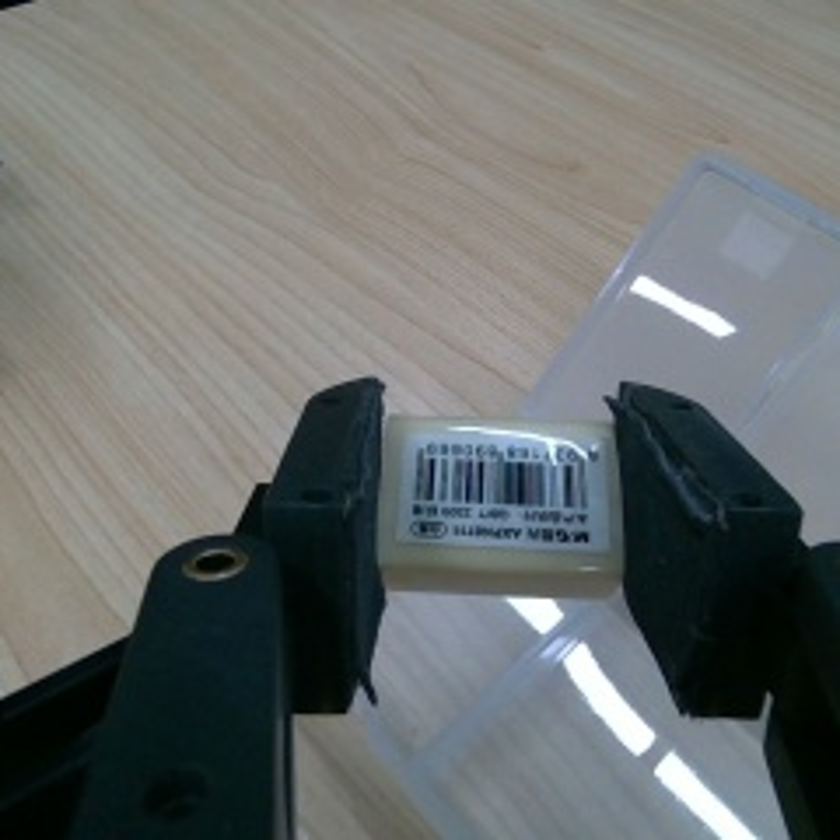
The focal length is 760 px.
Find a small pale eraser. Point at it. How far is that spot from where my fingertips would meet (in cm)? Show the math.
Where the fingertips would meet: pixel (496, 463), depth: about 11.2 cm
Small pale eraser: pixel (502, 505), depth: about 9.5 cm
Forward = object depth - fingertip depth = 9.5 - 11.2 = -1.7 cm
Right of the fingertips: about -0.1 cm
Down from the fingertips: about 0.4 cm
Straight-line distance = sqrt(forward^2 + right^2 + down^2) = sqrt((-1.7)^2 + (-0.1)^2 + 0.4^2) = 1.7 cm
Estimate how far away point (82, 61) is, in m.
0.312
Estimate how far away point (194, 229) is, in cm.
25.0
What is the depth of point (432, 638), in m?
0.167
